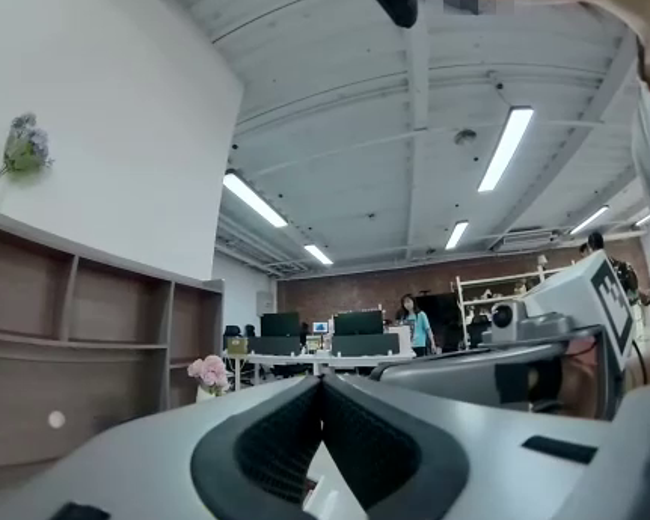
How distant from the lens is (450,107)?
1.729 metres

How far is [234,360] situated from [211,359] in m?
3.289

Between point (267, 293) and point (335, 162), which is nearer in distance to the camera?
point (335, 162)

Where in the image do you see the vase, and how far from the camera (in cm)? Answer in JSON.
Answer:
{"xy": [204, 392], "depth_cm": 62.4}

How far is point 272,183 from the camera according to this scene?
2.740 metres

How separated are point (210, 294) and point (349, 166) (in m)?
2.199

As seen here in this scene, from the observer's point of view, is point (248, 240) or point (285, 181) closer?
point (285, 181)

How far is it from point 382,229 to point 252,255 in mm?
2748

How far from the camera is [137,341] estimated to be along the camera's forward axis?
60.4 centimetres

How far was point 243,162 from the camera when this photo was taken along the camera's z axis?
2.338m

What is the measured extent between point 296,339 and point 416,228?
9.668ft

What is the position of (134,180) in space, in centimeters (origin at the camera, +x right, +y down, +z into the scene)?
(-69.6, -30.3, 67.1)

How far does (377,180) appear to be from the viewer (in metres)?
2.809

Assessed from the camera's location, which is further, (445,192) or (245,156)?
(445,192)

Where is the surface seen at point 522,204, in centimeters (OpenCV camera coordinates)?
(329.8, -96.4, 309.7)

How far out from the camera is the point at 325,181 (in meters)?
2.788

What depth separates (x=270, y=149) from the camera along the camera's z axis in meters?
2.220

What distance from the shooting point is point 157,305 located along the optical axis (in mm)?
650
